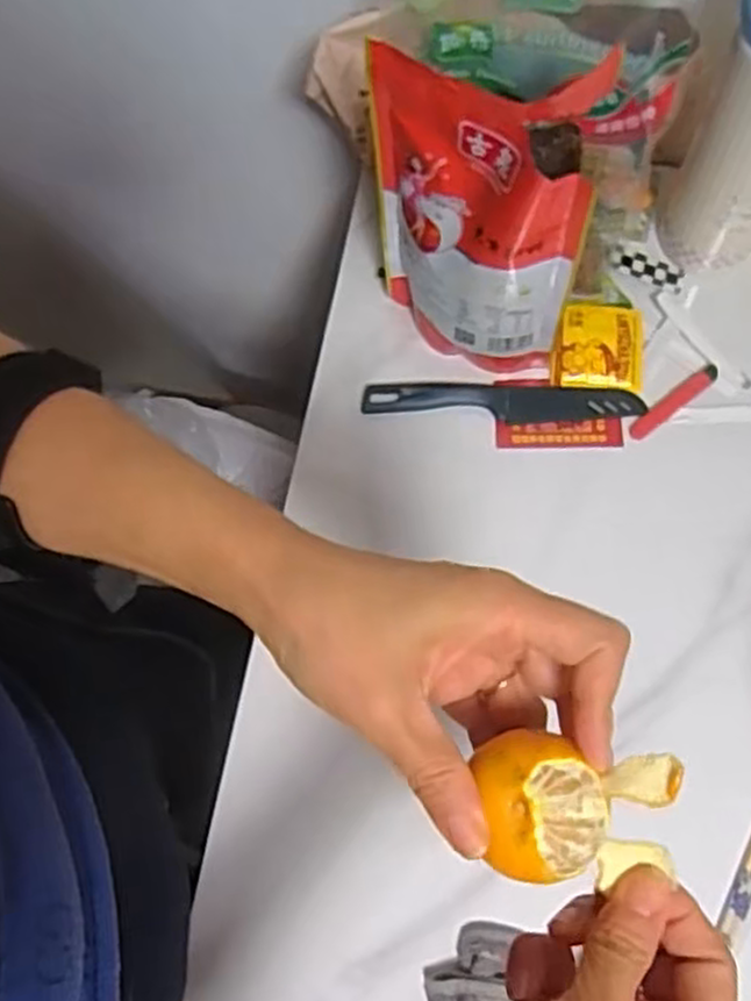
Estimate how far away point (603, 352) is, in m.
0.612
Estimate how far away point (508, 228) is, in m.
0.487
